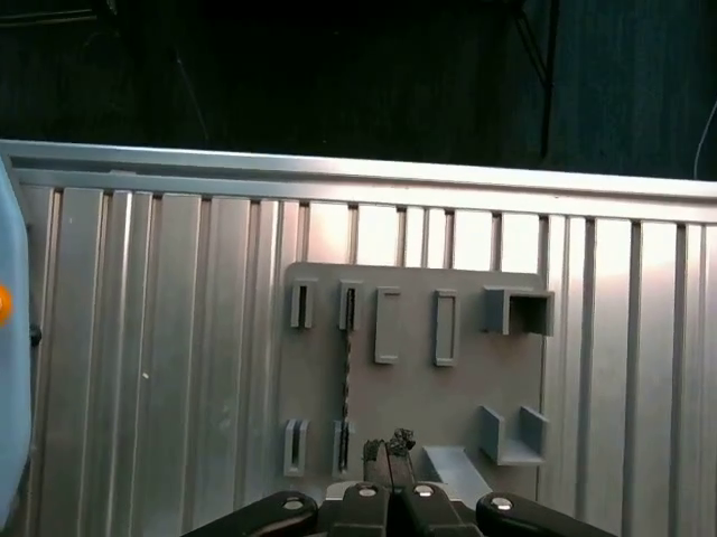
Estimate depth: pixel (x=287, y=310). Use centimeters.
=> 35.4
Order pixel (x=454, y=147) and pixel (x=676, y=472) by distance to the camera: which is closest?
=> pixel (x=676, y=472)
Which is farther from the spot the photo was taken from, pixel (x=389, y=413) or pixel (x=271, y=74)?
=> pixel (x=271, y=74)
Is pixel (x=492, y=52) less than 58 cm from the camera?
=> No
